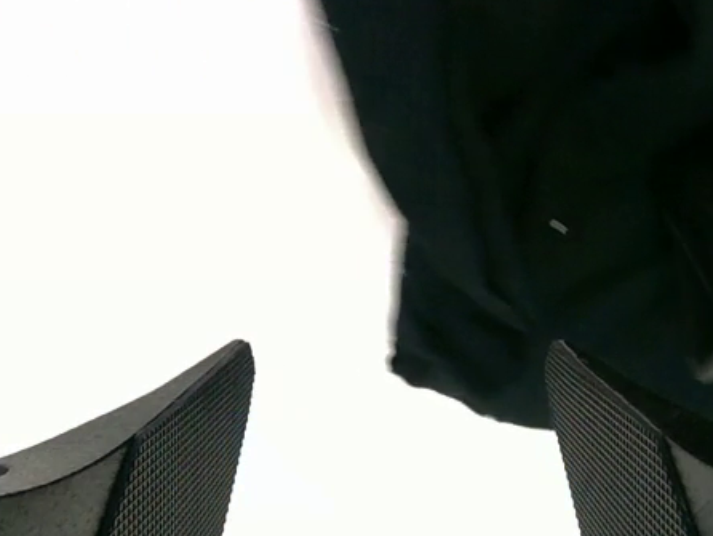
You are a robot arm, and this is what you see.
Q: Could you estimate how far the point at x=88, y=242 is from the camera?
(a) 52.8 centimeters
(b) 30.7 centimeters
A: (b) 30.7 centimeters
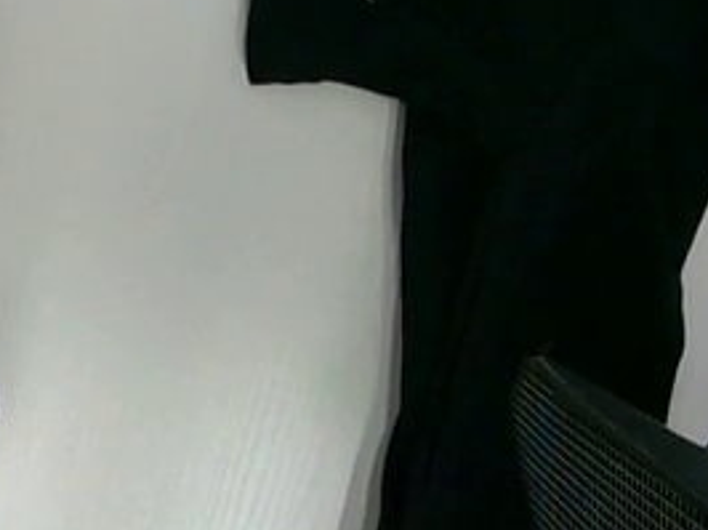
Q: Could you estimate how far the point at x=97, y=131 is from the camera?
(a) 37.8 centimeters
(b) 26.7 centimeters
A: (a) 37.8 centimeters
